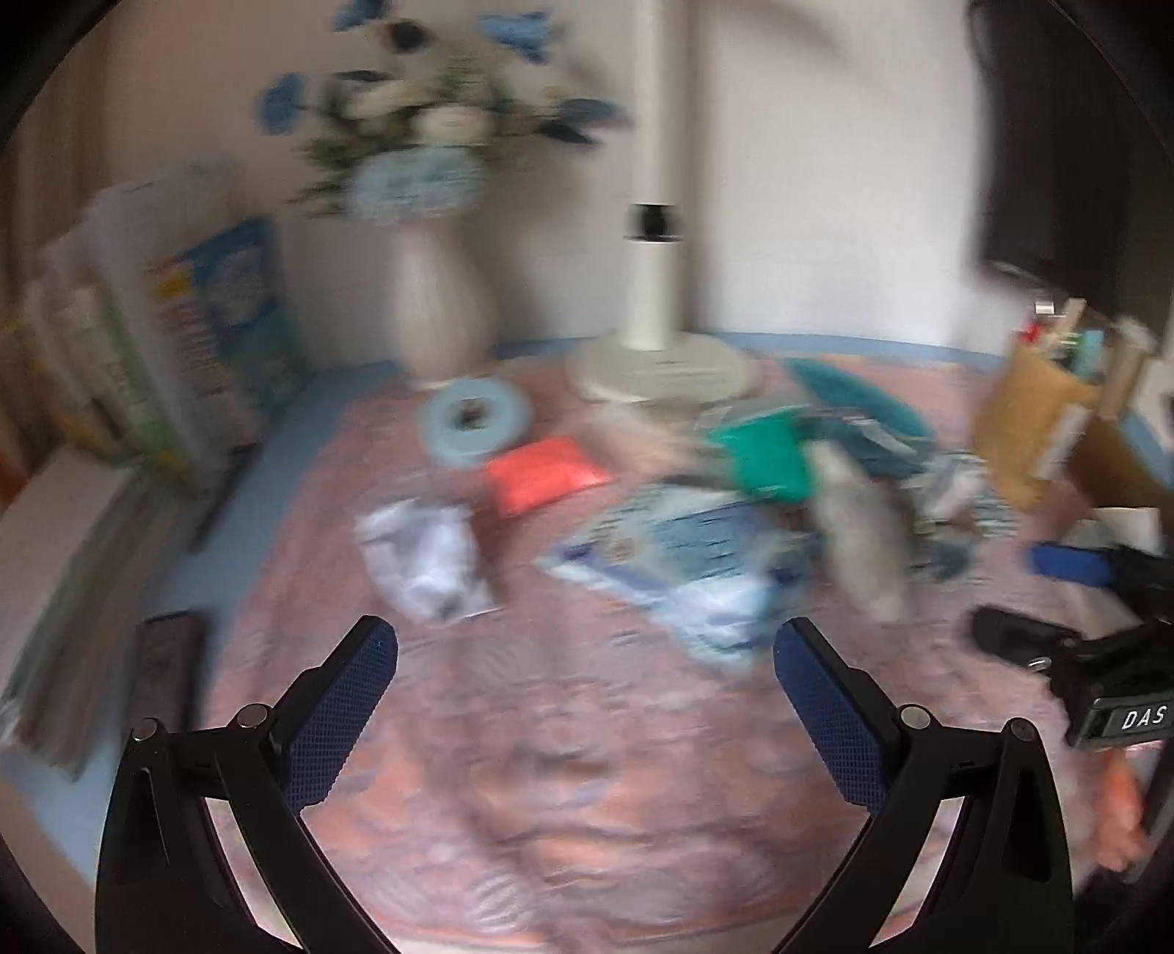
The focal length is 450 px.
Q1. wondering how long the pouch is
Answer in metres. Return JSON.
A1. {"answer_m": 0.060}

